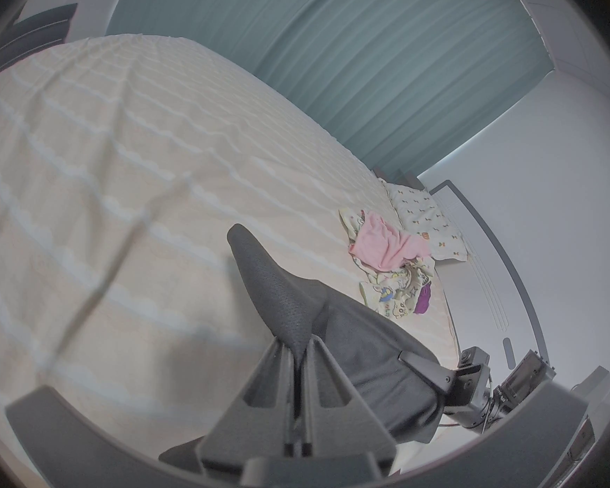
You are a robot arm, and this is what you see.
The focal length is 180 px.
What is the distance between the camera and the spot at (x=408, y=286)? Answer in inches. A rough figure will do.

Roughly 16 in.

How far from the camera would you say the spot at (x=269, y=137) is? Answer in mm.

Roughly 436 mm.

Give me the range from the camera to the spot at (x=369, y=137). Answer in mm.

Roughly 1349 mm.

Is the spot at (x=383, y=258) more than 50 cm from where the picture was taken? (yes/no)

No.

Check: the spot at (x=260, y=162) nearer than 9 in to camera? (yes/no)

No.

